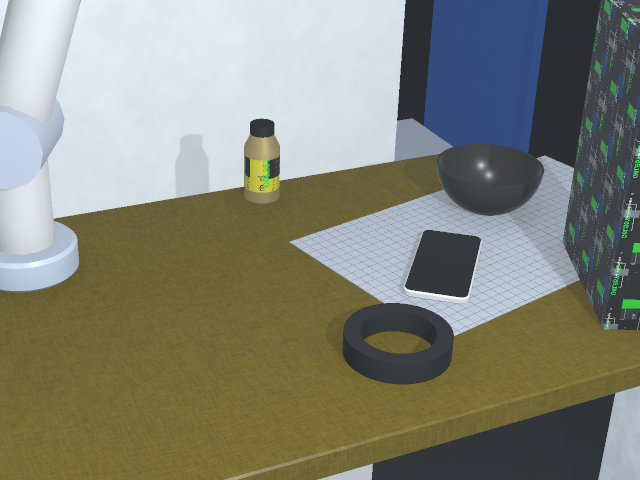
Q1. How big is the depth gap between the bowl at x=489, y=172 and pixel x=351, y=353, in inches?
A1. 14.4

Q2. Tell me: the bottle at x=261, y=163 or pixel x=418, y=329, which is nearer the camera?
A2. pixel x=418, y=329

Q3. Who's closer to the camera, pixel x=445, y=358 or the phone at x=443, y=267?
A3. pixel x=445, y=358

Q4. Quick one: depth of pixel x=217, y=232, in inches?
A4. 50.2

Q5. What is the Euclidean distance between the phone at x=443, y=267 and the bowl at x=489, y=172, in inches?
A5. 9.6

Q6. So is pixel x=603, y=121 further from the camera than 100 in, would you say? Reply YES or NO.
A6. NO.

